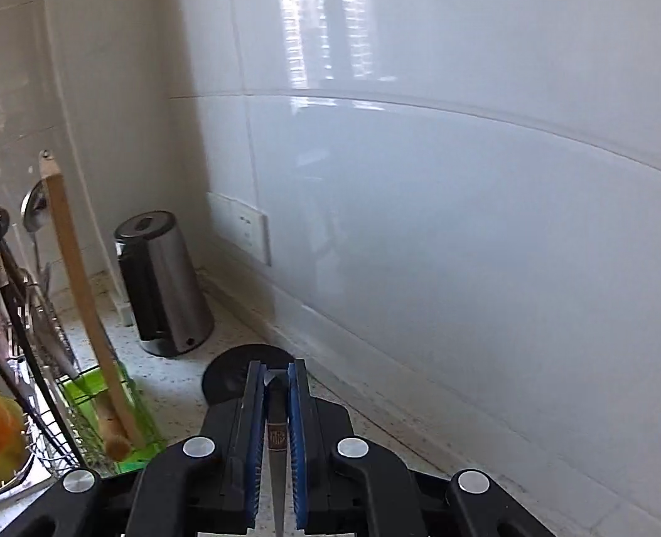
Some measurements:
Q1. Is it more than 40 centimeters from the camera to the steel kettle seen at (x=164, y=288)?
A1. Yes

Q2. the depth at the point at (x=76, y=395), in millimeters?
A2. That's 519 millimeters.

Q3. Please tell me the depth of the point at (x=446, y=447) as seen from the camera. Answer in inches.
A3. 17.6 inches from the camera.

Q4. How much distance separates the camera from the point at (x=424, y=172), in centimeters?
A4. 34.1 centimeters from the camera.

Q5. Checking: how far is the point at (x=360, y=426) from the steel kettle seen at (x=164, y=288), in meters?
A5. The distance is about 0.386 meters.

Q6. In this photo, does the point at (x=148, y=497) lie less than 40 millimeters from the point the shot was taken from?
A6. No

